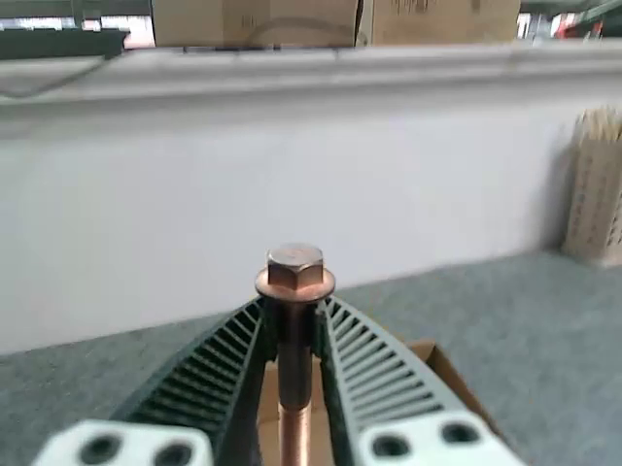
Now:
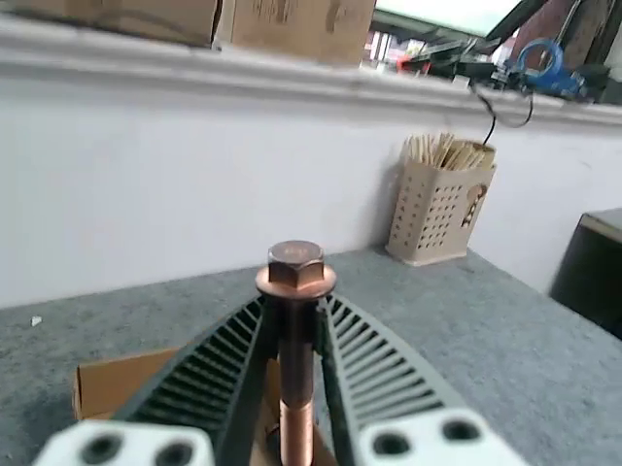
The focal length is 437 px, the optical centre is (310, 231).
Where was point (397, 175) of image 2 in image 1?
[572, 159]
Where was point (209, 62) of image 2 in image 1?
[354, 62]
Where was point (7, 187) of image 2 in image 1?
[183, 209]
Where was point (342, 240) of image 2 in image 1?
[509, 240]
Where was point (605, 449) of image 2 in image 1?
out of view
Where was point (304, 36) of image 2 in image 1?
[449, 19]
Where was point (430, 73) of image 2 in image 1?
[602, 35]
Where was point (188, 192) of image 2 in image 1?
[339, 200]
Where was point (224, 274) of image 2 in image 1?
[381, 283]
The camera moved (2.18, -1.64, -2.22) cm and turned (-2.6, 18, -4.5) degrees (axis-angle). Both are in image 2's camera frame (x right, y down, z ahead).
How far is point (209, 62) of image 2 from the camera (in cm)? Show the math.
Same point in image 1: (354, 62)
Lens distortion: small
Without the rotation = (354, 62) rotated by (2.6, -18, 4.5) degrees = (229, 35)
Parallax in y = 35 − 62 = -27 px
Pixels from centre = 35 − 231 = -196 px
Depth = (focal length × move down − pixels from centre × move ahead) ÷ parallax = (437 × (-1.64) − (-196) × (-2.22)) ÷ (-27) = (-716.68 − 435.12) ÷ (-27) = -1151.8 ÷ (-27) = 42.7 cm
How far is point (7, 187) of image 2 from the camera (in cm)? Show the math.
Same point in image 1: (183, 209)
Lens distortion: small
Without the rotation = (183, 209) rotated by (2.6, -18, 4.5) degrees = (16, 166)
Parallax in y = 166 − 187 = -21 px
Pixels from centre = 166 − 231 = -65 px
Depth = (focal length × move down − pixels from centre × move ahead) ÷ parallax = (437 × (-1.64) − (-65) × (-2.22)) ÷ (-21) = (-716.68 − 144.3) ÷ (-21) = -860.98 ÷ (-21) = 41.0 cm
